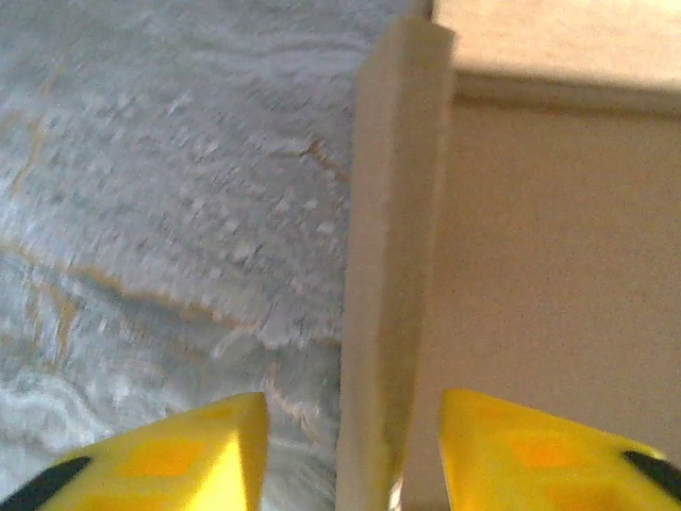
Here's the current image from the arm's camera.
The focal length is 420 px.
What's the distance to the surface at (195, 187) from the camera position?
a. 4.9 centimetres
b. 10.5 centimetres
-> b
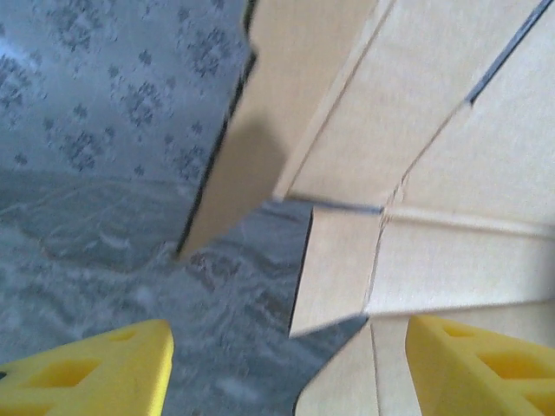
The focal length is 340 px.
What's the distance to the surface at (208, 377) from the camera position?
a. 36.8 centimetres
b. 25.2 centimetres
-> b
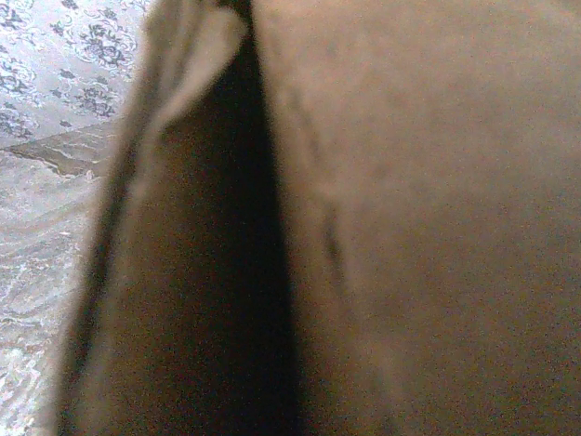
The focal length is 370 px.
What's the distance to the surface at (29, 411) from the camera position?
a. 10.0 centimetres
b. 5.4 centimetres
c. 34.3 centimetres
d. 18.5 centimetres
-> c
